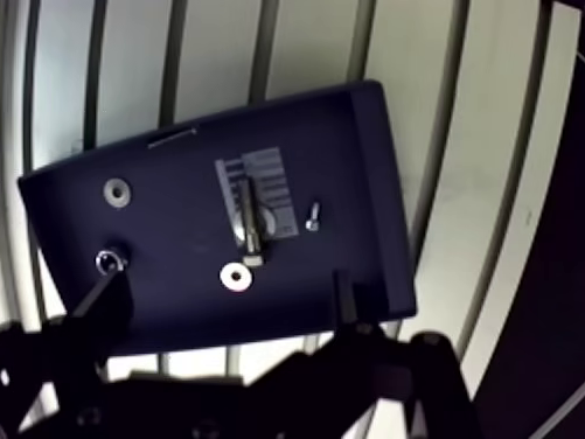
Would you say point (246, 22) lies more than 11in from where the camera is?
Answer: Nope.
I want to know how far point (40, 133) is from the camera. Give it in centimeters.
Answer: Estimated at 24.7cm.
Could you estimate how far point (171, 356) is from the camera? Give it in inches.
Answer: About 11.5in.
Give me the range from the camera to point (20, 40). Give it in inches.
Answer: Around 9.0in.
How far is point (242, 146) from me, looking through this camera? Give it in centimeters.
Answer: 23.5cm, roughly.
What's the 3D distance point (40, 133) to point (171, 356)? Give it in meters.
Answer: 0.173m or so.
